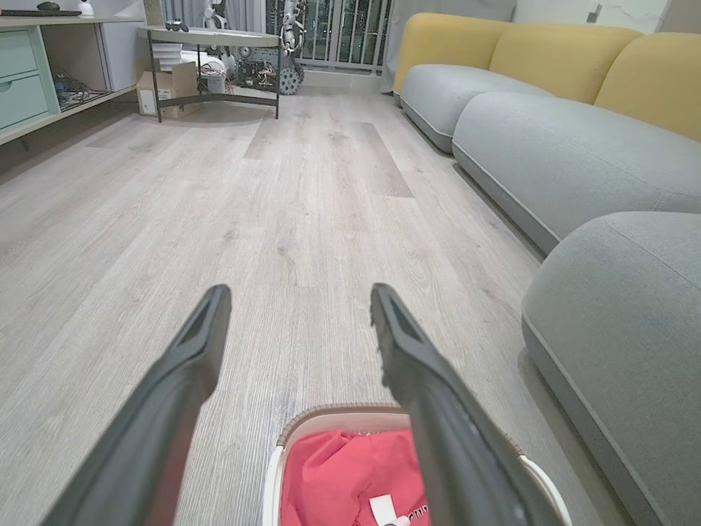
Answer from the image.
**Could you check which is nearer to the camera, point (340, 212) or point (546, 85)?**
point (340, 212)

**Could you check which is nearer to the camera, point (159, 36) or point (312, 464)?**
point (312, 464)

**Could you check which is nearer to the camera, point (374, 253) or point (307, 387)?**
point (307, 387)

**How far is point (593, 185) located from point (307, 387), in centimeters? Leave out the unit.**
85.5

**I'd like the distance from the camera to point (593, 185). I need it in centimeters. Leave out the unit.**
94.3

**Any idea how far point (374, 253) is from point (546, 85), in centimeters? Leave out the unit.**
173.0

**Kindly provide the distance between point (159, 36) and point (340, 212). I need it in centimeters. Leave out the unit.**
151.1

